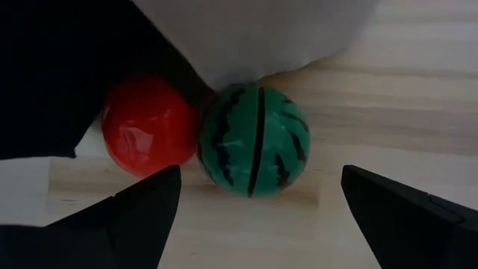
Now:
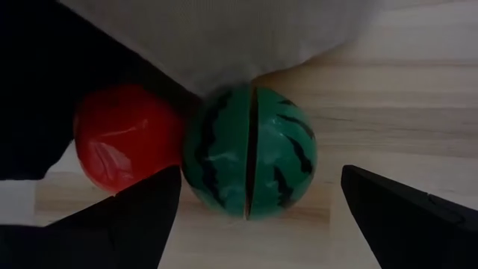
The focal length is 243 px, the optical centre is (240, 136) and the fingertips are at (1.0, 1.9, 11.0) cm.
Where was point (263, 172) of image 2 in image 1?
[267, 158]
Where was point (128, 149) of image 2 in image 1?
[150, 135]
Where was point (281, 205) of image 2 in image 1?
[279, 185]
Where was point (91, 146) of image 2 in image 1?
[120, 131]
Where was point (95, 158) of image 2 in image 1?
[122, 141]
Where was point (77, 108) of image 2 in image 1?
[107, 96]
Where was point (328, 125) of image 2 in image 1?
[320, 121]
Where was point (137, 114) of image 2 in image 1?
[161, 106]
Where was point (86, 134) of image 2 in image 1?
[115, 120]
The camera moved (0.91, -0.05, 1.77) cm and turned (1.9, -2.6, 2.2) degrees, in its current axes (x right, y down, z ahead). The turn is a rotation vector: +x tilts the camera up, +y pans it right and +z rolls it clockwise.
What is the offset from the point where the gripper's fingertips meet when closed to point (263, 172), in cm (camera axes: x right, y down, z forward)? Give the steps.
In image 1: (267, 158)
Lens distortion: small
Corrected for the turn = (267, 158) rotated by (-1.9, 2.6, -2.2) degrees = (279, 165)
Parallax in x = 279 - 263 = 16 px
Pixels from centre = 279 - 240 = 39 px
Depth = (focal length · move right - pixels from centre · move ahead) / parallax = (243 · 0.91 - 39 · 1.77) / 16 = (221.13 - 69.03) / 16 = 152.1 / 16 = 9.5 cm
Right of the camera = (x - centre x) · depth / focal length = (263 - 240) · 9.5 / 243 = 0.9 cm
Down from the camera = (y - centre y) · depth / focal length = (172 - 136) · 9.5 / 243 = 1.4 cm
From the fingertips = (right, down, depth) - fingertips = (0.9, 1.4, 9.5) - (1.0, 1.9, 11.0) = (-0.1, -0.5, -1.5) cm
Between the fingers? yes
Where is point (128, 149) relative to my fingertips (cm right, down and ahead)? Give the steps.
In image 1: (150, 135)
Lens distortion: small
Corrected for the turn = (150, 135) rotated by (-1.9, 2.6, -2.2) degrees = (162, 146)
Parallax in x = 162 - 128 = 34 px
Pixels from centre = 162 - 240 = -78 px
Depth = (focal length · move right - pixels from centre · move ahead) / parallax = (243 · 0.91 - (-78) · 1.77) / 34 = (221.13 - (-138.06)) / 34 = 359.19 / 34 = 10.6 cm
Right of the camera = (x - centre x) · depth / focal length = (128 - 240) · 10.6 / 243 = -4.9 cm
Down from the camera = (y - centre y) · depth / focal length = (149 - 136) · 10.6 / 243 = 0.6 cm
From the fingertips = (right, down, depth) - fingertips = (-4.9, 0.6, 10.6) - (1.0, 1.9, 11.0) = (-5.9, -1.3, -0.4) cm
Between the fingers? no
